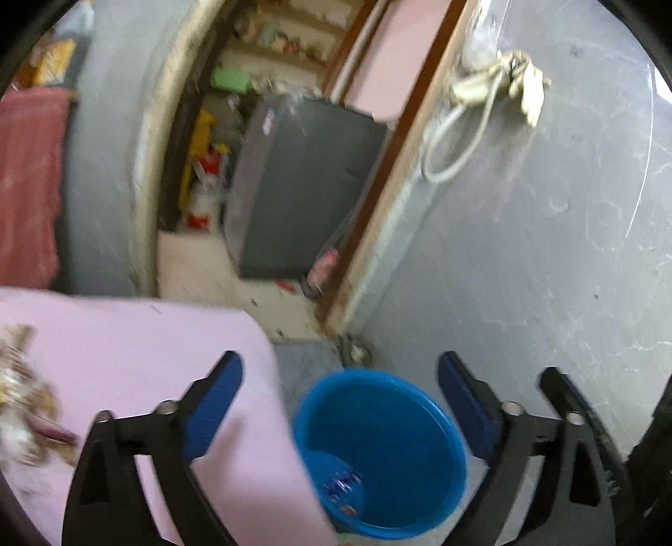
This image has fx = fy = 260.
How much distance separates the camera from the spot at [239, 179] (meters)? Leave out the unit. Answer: 1.129
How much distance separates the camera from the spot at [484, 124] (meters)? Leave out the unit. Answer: 0.535
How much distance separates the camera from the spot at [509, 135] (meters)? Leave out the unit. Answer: 0.527
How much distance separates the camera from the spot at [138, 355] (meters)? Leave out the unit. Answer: 0.170
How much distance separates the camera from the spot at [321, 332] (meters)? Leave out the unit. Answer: 1.069
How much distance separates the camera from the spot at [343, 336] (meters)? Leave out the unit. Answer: 1.062
